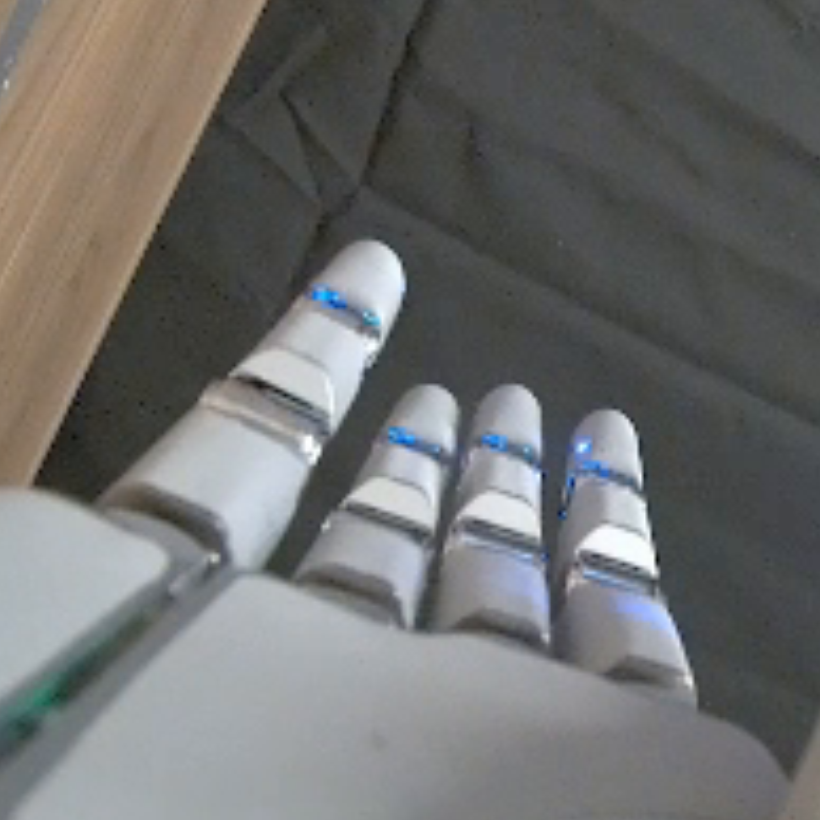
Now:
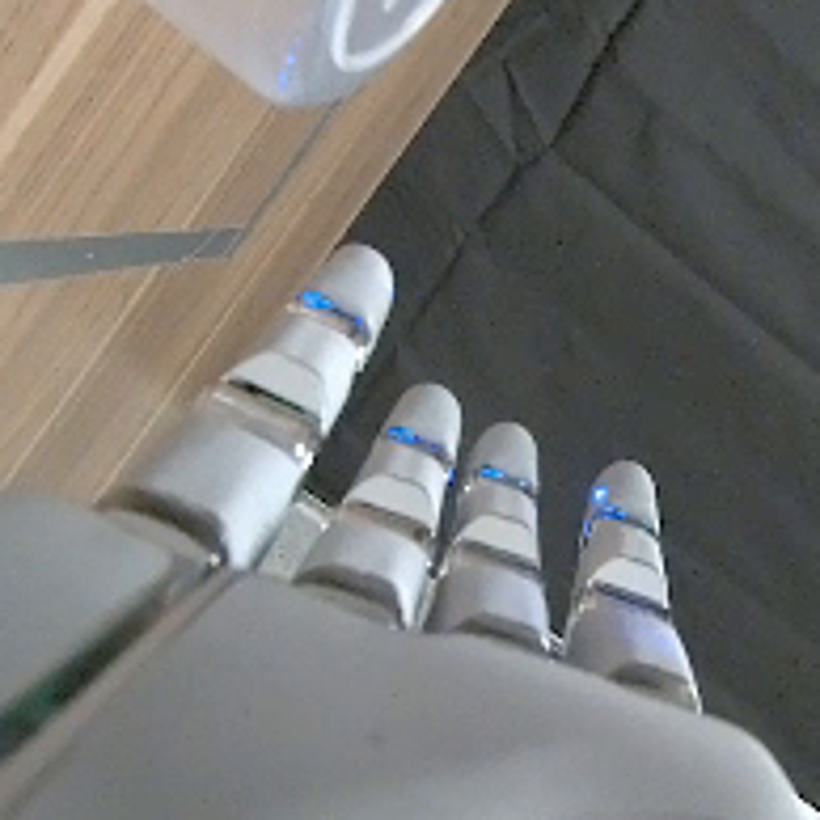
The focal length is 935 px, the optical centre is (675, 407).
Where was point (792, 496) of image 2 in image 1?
[725, 526]
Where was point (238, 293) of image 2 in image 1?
out of view
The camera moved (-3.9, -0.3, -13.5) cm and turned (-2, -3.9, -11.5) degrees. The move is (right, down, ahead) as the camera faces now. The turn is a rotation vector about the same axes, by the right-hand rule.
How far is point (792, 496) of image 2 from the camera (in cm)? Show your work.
Same point in image 1: (725, 526)
Lens distortion: small, but non-square pixels can throw off triangulation
Depth ≈ 101.7 cm
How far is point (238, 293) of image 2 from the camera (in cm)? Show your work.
Same point in image 1: out of view, so can't triangulate
Depth ≈ 58.0 cm
